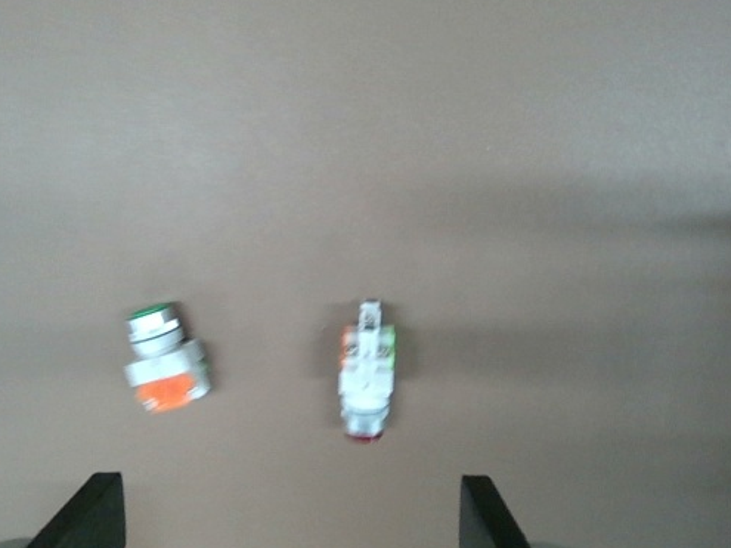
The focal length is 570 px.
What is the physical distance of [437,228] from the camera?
0.352 metres

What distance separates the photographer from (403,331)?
1.193 feet

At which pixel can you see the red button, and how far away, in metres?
[368, 375], 0.330 metres

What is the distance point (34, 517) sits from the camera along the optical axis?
0.389 metres

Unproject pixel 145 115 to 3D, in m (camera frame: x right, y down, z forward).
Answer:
(-0.133, -0.095, 0.340)

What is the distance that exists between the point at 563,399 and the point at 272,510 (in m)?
0.208

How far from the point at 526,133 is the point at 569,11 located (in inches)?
2.72

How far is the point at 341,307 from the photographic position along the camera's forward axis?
36.1 cm

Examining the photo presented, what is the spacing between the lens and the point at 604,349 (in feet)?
1.196

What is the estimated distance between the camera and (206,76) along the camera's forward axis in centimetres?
33.6

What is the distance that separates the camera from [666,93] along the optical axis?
338 millimetres

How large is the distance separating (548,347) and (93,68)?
0.326 m

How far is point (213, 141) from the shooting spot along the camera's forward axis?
343 mm

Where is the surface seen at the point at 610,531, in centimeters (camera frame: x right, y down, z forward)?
(16.3, 17.2, 38.6)

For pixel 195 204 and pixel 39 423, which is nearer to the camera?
pixel 195 204

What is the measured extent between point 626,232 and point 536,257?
54mm

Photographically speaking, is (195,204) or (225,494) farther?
(225,494)
